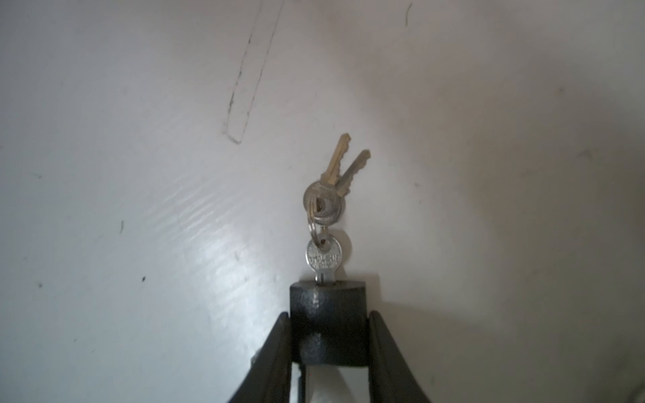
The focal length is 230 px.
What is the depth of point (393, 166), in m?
0.106
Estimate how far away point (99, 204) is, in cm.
11.7
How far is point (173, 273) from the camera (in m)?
0.110
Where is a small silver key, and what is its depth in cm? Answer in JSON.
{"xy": [323, 261], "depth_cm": 9.9}
